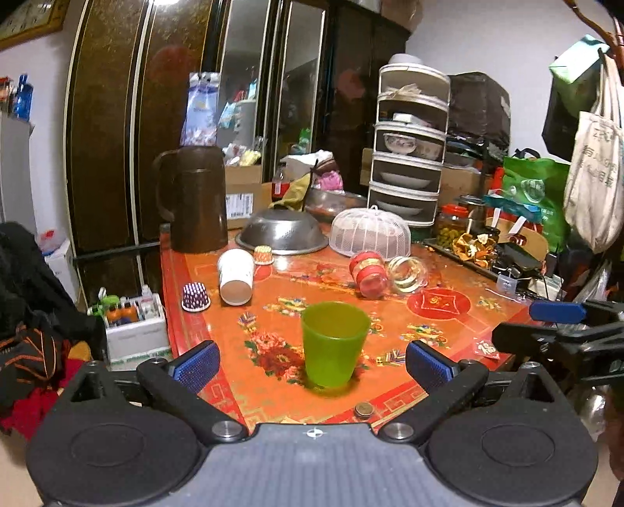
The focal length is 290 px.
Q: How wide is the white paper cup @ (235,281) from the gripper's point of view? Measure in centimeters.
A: 5.8 centimeters
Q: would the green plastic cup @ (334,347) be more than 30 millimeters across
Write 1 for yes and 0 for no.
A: 1
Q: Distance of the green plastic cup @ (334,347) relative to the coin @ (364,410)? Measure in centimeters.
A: 8.1 centimeters
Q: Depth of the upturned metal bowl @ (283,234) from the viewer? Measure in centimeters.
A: 70.9 centimeters
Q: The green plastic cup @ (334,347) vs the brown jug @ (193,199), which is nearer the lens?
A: the green plastic cup
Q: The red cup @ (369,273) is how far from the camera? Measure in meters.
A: 0.503 meters
